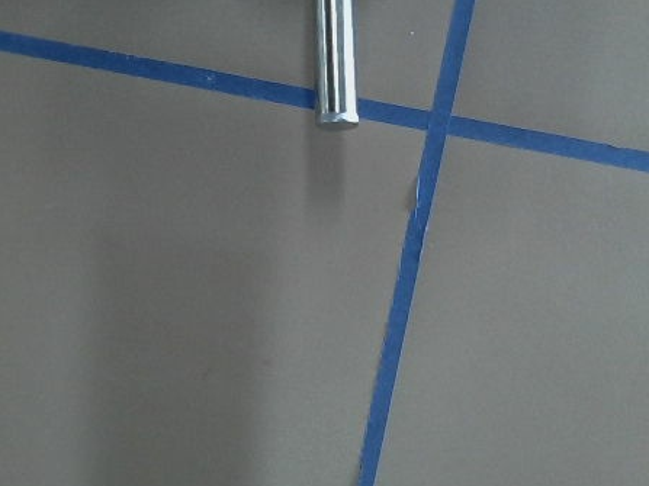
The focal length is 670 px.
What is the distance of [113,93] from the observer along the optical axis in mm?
342

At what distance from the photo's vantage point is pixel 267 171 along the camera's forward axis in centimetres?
34.2

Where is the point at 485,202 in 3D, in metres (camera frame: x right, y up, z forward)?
(0.082, 0.021, 0.340)

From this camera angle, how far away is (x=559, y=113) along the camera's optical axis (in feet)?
1.101

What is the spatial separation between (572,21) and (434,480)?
9.60 inches

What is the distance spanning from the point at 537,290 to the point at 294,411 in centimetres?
14.0

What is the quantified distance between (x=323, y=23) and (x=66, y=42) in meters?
0.140

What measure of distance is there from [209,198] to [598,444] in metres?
0.238

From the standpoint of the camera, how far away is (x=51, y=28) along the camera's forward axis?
34.1cm

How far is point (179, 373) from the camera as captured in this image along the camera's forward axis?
0.350 m

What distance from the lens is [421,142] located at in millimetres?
339

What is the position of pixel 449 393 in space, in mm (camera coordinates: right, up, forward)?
(65, -78, 347)

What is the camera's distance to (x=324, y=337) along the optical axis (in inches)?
13.66

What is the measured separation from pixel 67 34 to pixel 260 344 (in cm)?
18.6

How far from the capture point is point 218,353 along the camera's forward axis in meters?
0.349

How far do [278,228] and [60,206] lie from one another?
0.113 metres

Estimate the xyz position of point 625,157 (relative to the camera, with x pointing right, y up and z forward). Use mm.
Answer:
(150, 43, 336)

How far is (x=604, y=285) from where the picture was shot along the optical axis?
0.341 metres
